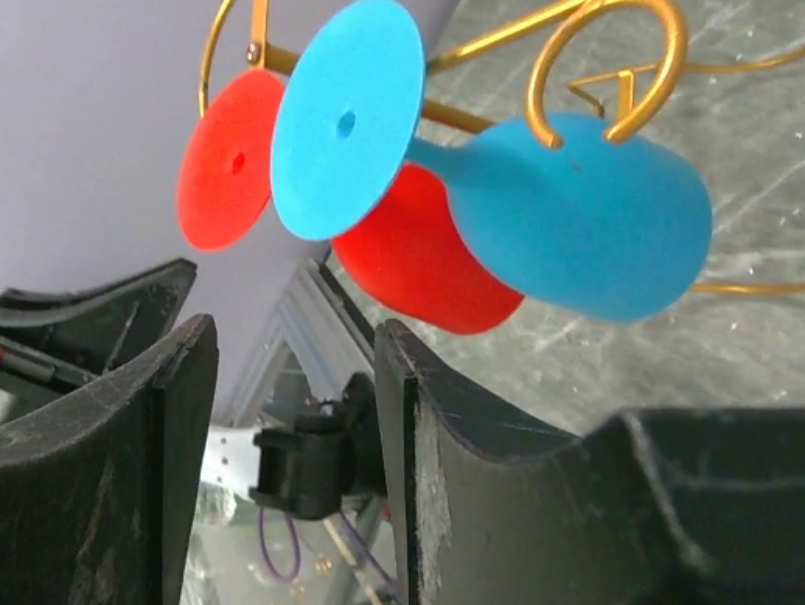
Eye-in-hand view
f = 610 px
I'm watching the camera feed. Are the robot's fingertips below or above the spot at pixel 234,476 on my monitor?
The robot's fingertips appear above the spot at pixel 234,476 in the image.
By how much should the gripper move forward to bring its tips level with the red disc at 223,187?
9.7 centimetres or so.
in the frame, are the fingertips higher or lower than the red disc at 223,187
The fingertips are lower in the frame.
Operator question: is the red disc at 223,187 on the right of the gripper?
no
